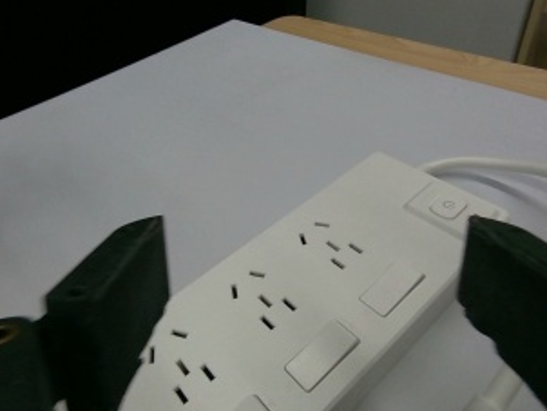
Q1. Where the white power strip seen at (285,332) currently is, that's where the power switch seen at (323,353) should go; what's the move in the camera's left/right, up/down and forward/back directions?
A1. 0.6in to the left, 0.2in up and 0.4in forward

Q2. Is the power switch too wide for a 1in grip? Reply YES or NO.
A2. NO

